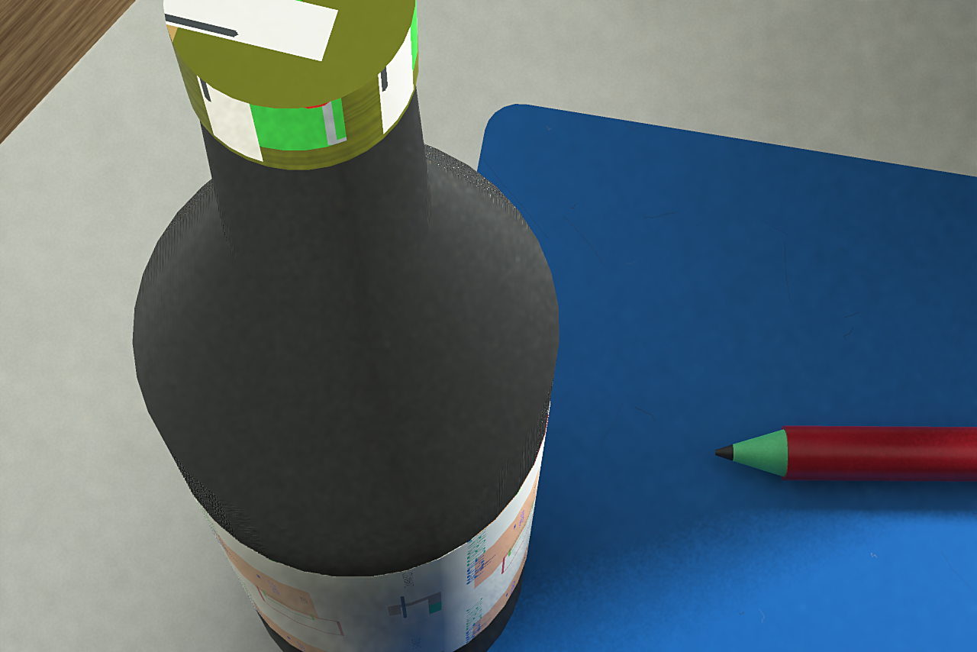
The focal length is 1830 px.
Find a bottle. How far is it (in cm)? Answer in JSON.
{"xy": [346, 336], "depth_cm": 27.7}
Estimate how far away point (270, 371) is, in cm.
28.5
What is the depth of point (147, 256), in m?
0.530
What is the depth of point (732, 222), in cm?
53.6
